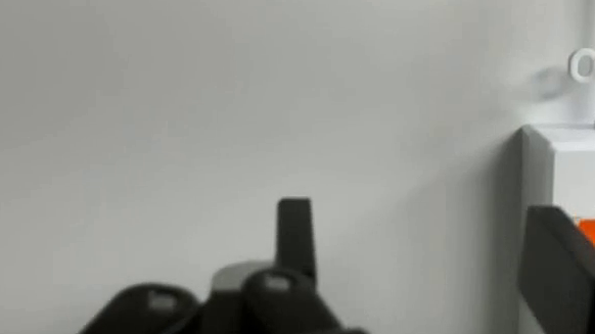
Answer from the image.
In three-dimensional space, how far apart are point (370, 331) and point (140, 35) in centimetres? 16.3 cm.
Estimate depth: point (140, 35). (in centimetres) 30.7 cm.
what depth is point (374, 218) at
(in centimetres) 32.1 cm.
